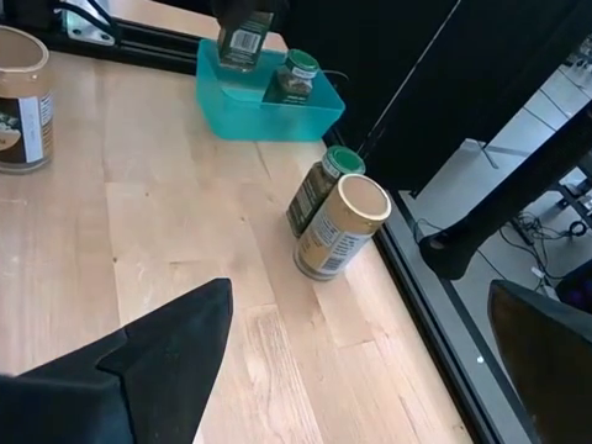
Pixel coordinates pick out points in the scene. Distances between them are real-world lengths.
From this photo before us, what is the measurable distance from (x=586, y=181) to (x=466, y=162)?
0.799 m

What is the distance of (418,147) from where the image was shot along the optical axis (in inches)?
71.78

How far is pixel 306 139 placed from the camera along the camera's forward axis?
0.588 m

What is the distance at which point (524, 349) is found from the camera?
0.086 meters

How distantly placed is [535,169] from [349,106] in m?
0.752

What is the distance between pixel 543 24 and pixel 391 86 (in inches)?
23.88

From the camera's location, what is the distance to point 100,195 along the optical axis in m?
0.399

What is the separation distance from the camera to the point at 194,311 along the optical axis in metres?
0.084

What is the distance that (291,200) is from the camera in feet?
1.639

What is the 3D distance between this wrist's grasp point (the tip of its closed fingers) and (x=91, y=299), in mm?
295

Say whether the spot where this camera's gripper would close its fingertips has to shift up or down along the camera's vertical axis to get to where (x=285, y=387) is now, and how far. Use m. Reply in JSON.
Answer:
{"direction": "down", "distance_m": 0.125}

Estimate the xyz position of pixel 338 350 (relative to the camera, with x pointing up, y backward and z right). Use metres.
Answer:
(-0.127, -0.390, 0.042)

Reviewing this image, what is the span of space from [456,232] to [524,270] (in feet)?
2.394

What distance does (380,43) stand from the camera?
4.409ft

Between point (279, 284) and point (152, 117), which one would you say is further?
point (152, 117)

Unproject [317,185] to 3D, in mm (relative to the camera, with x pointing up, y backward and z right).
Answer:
(38, -417, 23)

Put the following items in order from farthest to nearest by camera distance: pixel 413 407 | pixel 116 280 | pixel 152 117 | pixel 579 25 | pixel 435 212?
1. pixel 435 212
2. pixel 579 25
3. pixel 152 117
4. pixel 413 407
5. pixel 116 280

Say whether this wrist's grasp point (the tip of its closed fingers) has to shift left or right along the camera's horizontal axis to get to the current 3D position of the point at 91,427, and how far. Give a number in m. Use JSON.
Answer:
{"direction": "left", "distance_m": 0.044}

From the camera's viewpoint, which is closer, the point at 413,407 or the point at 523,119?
the point at 413,407

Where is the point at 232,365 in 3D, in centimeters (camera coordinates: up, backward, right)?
(-12.2, -34.3, -5.4)

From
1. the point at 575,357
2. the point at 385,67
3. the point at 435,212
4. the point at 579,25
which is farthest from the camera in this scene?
the point at 435,212

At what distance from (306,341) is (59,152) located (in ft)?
1.009

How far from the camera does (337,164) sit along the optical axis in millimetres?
403

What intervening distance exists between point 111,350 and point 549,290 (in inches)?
99.31

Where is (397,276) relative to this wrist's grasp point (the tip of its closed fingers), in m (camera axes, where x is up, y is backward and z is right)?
(-0.047, -0.370, 0.106)

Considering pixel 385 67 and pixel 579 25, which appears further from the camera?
pixel 579 25

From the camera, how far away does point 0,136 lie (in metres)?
0.343
